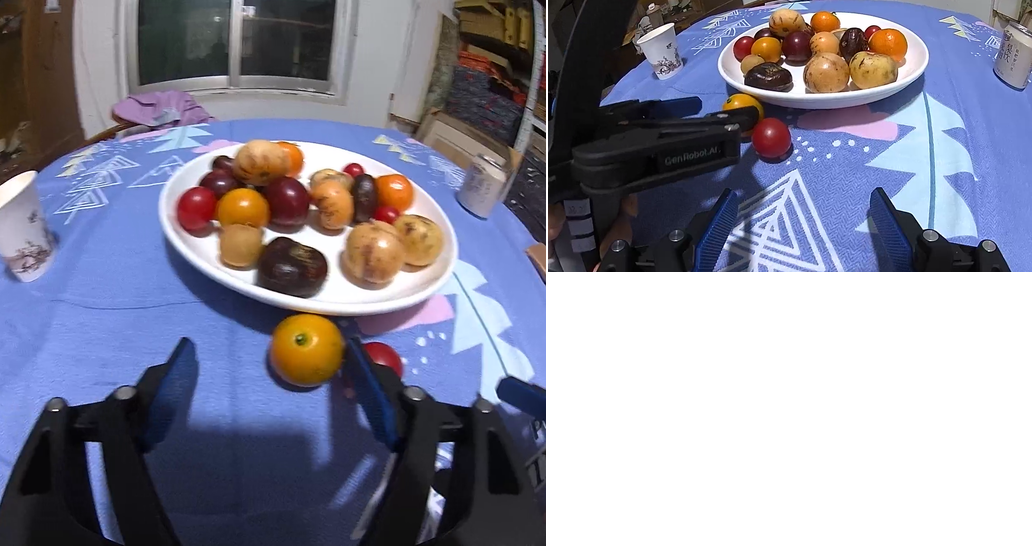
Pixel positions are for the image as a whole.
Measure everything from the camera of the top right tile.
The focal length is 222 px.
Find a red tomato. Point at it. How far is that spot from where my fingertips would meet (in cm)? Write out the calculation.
Where the fingertips would meet: pixel (806, 195), depth ~ 12.9 cm
Red tomato: pixel (771, 137), depth ~ 16.1 cm
Ahead = object depth - fingertip depth = 16.1 - 12.9 = 3.2 cm
Right of the fingertips ~ -2.5 cm
Down from the fingertips ~ -3.4 cm
Total distance = sqrt(ahead**2 + right**2 + down**2) = sqrt(3.2**2 + (-2.5)**2 + (-3.4)**2) = 5.3 cm
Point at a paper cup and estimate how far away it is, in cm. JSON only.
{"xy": [661, 55], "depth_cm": 28.9}
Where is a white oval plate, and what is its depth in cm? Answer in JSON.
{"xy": [912, 75], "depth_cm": 17.6}
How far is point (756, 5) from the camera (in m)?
1.023
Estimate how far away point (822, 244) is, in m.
0.124
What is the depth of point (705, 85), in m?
0.275
